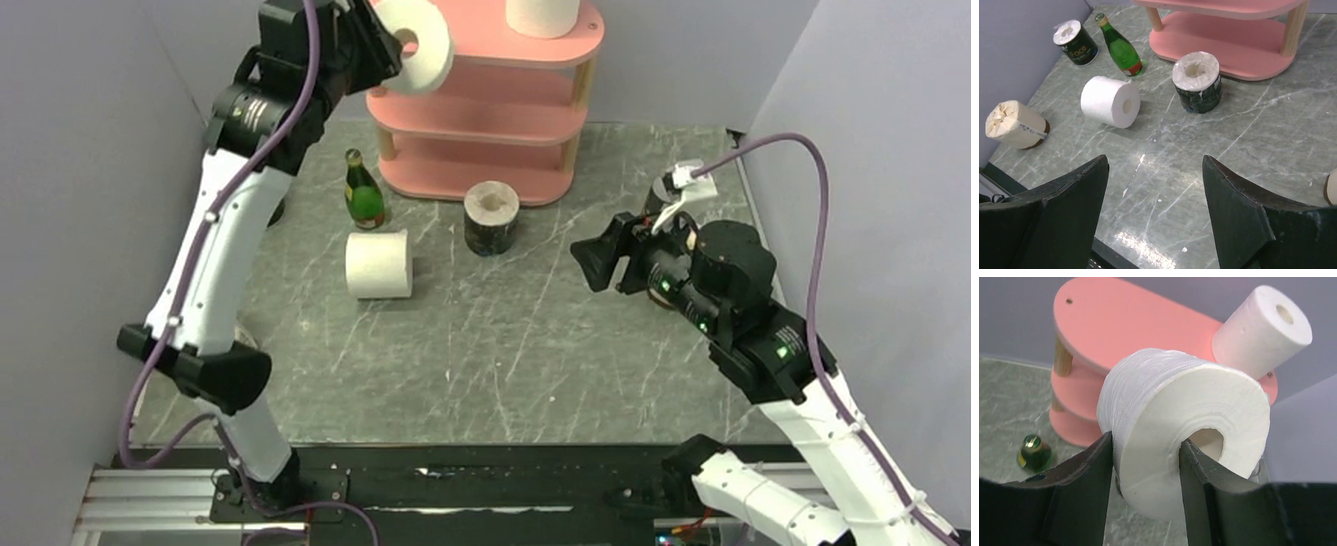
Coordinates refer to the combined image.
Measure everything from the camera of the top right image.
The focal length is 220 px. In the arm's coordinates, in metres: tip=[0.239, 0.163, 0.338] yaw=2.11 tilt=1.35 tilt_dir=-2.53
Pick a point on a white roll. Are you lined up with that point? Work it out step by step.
White roll: at (1110, 102)
Where the gripper would land, going straight down: (1216, 214)
Gap right in the image ≈ -0.193 m
Gap up in the image ≈ 0.229 m
Image right, in the arm's axes = (cos(yaw), sin(yaw)) = (cos(2.11), sin(2.11)) = (-0.513, 0.858)
Image up, in the arm's axes = (-sin(yaw), cos(yaw)) = (-0.858, -0.513)
Move = gap right * image right + gap up * image up = -0.193 * (-0.513, 0.858) + 0.229 * (-0.858, -0.513) = (-0.097, -0.283) m
Target = tip + move = (0.239, 0.163) + (-0.097, -0.283) = (0.142, -0.120) m
Distance to move = sqrt((-0.097)^2 + (-0.283)^2) = 0.299 m
Lined up (within 0.02 m)? 0.299 >= 0.02, so no
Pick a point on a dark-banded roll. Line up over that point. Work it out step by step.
Dark-banded roll: at (1197, 81)
Where the gripper would land, going straight down: (1216, 214)
Gap right in the image ≈ 0.001 m
Gap up in the image ≈ 0.242 m
Image right, in the arm's axes = (cos(yaw), sin(yaw)) = (cos(2.11), sin(2.11)) = (-0.513, 0.858)
Image up, in the arm's axes = (-sin(yaw), cos(yaw)) = (-0.858, -0.513)
Move = gap right * image right + gap up * image up = 0.001 * (-0.513, 0.858) + 0.242 * (-0.858, -0.513) = (-0.208, -0.123) m
Target = tip + move = (0.239, 0.163) + (-0.208, -0.123) = (0.031, 0.040) m
Distance to move = sqrt((-0.208)^2 + (-0.123)^2) = 0.242 m
Lined up already (within 0.02 m)? 0.242 >= 0.02, so no
